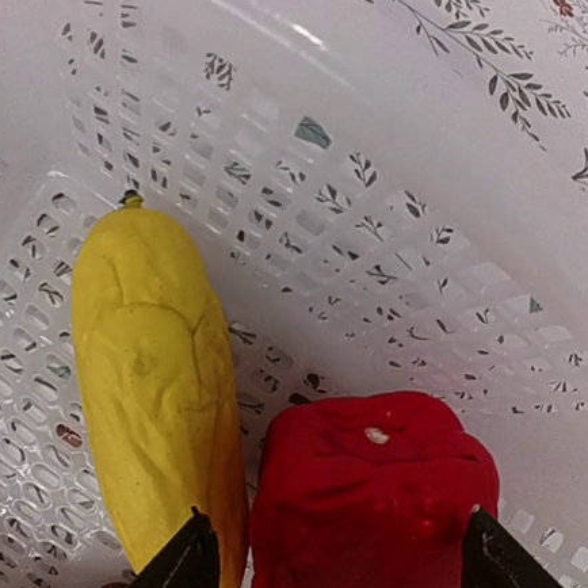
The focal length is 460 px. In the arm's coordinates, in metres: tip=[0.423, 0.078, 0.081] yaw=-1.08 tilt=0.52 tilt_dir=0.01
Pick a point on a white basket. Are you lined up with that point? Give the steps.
White basket: pixel (419, 252)
Spot straight below the gripper: (338, 533)
Gap right in the picture ≈ 0.015 m
Gap up in the picture ≈ 0.061 m
Picture right, in the arm's axes = (cos(yaw), sin(yaw)) = (cos(-1.08), sin(-1.08)) = (0.471, -0.882)
Picture up, in the arm's axes = (-sin(yaw), cos(yaw)) = (0.882, 0.471)
Move = gap right · picture right + gap up · picture up = 0.015 · (0.471, -0.882) + 0.061 · (0.882, 0.471) = (0.061, 0.016) m
Goal = tip + move = (0.423, 0.078) + (0.061, 0.016) = (0.484, 0.094) m
Length of the move = √(0.061² + 0.016²) = 0.063 m
Lined up (within 0.02 m)? 0.063 ≥ 0.02, so no
